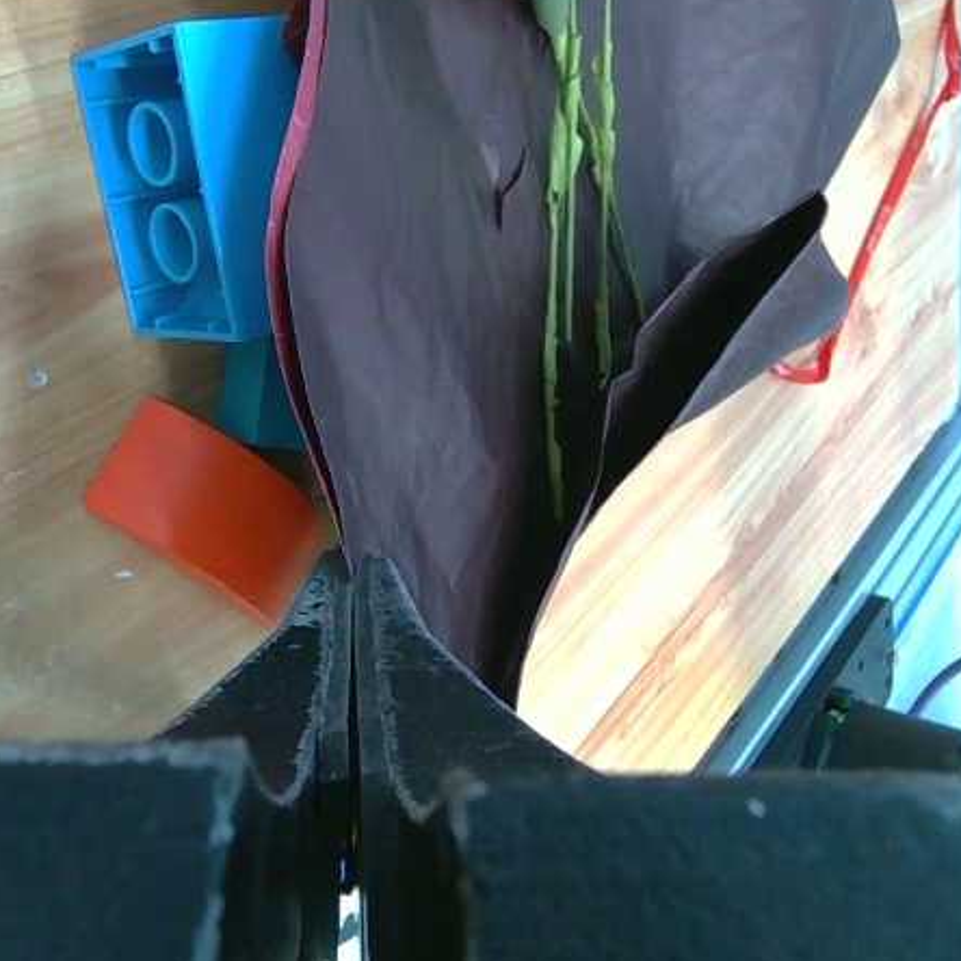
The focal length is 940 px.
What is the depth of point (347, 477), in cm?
18.3
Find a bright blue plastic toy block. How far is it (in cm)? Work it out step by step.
Location: (182, 87)
Edges: (174, 24), (243, 341)
Apparent size = √((243 − 174)² + (341 − 24)²) = 324 px
Actual size ≈ 4.7 cm
Depth = focal length × actual size ÷ apparent size = 940 × 4.7 ÷ 324 = 13.6 cm
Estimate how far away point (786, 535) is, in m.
0.408
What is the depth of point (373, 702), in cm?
8.8
